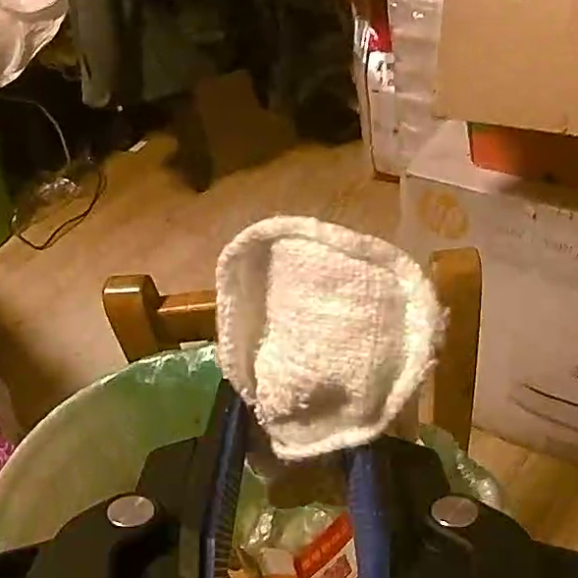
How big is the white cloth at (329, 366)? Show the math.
True size: about 4.0 cm
Edge pixels: (326, 222), (332, 451)
Size in the image = sqrt((332 - 326)^2 + (451 - 222)^2) = 229 px
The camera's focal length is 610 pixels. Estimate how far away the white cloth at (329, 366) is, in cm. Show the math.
Depth = focal length * true size / size in the image = 610 * 4.0 / 229 = 10.7 cm
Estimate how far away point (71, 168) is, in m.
1.590
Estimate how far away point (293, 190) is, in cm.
145.4
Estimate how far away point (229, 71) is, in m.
1.291
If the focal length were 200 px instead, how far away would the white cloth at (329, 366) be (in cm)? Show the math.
Depth = focal length * true size / size in the image = 200 * 4.0 / 229 = 3.5 cm
